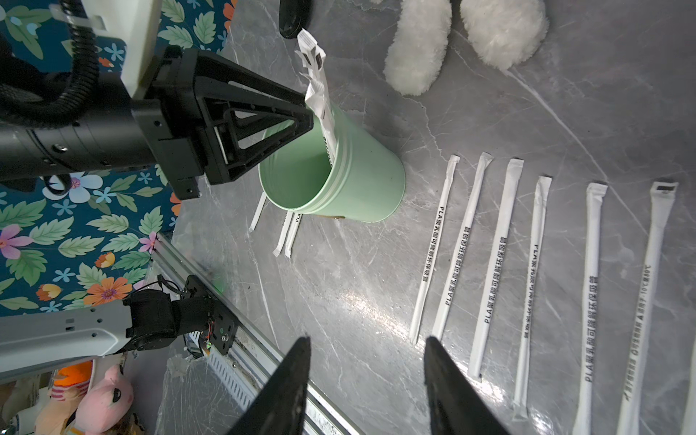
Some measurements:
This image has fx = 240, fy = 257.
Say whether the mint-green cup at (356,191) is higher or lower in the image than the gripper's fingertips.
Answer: Higher.
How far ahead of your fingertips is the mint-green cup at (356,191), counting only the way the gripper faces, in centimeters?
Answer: Approx. 16.4 centimeters.
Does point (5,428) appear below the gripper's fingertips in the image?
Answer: Yes.
